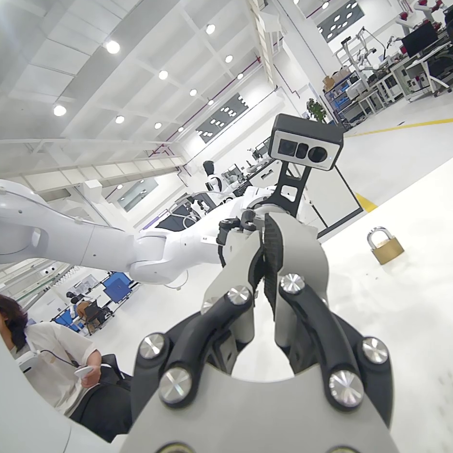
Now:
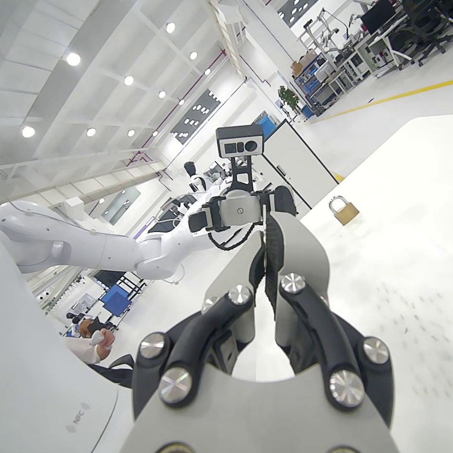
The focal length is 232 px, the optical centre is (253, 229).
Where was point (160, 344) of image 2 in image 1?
on the gripper
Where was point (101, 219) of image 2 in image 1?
[116, 204]
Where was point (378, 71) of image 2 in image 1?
[412, 95]
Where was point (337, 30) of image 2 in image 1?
[374, 50]
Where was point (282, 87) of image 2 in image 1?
[311, 100]
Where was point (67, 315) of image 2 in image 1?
[67, 294]
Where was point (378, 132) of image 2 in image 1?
[407, 157]
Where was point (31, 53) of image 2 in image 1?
[71, 35]
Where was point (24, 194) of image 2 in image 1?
[46, 169]
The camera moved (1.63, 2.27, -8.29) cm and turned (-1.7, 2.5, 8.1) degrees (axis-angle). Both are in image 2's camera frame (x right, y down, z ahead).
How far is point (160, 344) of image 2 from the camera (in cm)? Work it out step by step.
Same point in image 1: it moves with the camera, so can't triangulate
Estimated depth ≈ 7.1 cm
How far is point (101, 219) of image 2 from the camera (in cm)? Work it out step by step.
Same point in image 1: (116, 204)
Lens distortion: too large to triangulate
Estimated depth ≈ 590.0 cm
